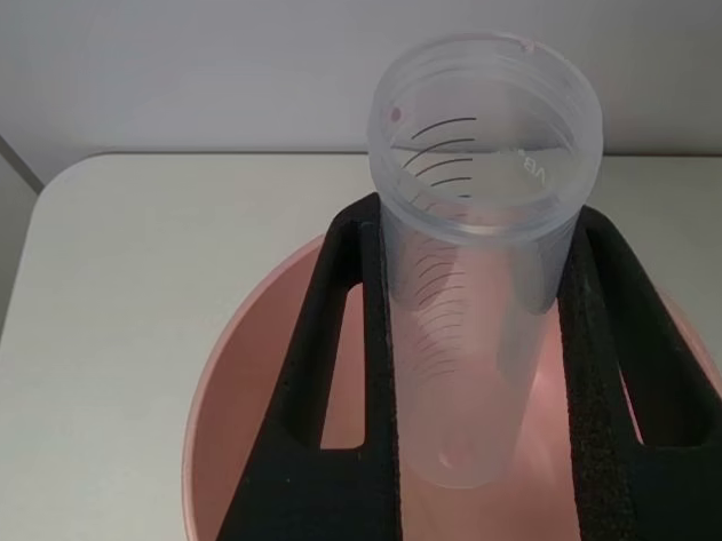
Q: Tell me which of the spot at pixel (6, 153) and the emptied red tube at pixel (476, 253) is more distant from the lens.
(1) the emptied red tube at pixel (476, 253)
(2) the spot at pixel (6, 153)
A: (2)
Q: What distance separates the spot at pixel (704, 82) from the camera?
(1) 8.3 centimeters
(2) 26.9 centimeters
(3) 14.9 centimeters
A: (2)
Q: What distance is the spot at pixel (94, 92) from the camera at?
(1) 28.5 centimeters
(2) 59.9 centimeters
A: (1)
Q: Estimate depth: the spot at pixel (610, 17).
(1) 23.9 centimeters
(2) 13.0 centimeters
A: (1)
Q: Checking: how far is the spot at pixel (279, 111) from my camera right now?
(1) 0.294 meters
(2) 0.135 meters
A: (1)
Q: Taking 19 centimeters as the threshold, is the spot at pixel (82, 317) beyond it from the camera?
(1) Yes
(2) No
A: (1)
